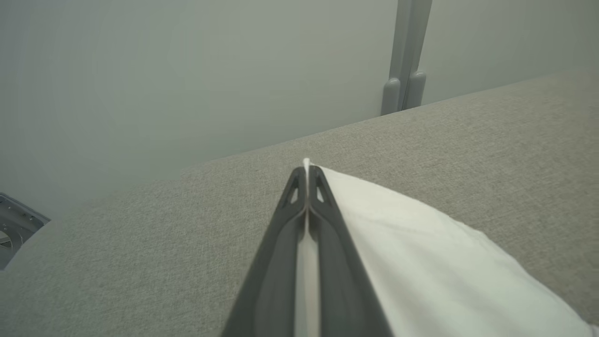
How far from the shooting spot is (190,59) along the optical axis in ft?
1.330

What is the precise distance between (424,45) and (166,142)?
24.09 inches

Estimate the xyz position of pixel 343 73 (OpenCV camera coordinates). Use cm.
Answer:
(9.6, -19.0, 49.2)

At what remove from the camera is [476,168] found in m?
0.181

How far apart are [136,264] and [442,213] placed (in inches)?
9.12

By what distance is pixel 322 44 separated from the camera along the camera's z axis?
43.9 cm

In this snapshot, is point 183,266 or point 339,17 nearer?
point 183,266

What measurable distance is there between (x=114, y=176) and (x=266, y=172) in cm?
52.7

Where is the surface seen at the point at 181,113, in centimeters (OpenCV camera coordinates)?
(-24.6, -9.9, 47.2)

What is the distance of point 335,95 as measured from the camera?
525 mm

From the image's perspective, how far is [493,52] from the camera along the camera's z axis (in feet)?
1.748

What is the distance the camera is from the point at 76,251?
0.635 feet

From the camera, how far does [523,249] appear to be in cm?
13.3

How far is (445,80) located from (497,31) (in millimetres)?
143

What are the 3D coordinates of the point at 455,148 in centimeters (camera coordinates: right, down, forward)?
(13.9, -1.1, 20.0)

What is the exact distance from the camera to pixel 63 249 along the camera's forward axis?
198mm

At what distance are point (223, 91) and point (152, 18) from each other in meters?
0.160

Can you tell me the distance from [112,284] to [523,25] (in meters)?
0.843

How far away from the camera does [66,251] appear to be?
0.196m

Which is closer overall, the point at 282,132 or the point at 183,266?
the point at 183,266

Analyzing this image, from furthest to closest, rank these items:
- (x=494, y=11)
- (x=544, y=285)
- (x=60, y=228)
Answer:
(x=494, y=11), (x=60, y=228), (x=544, y=285)

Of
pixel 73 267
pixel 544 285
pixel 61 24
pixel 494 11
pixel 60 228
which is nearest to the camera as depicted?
pixel 544 285

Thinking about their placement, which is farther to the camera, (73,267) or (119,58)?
(119,58)
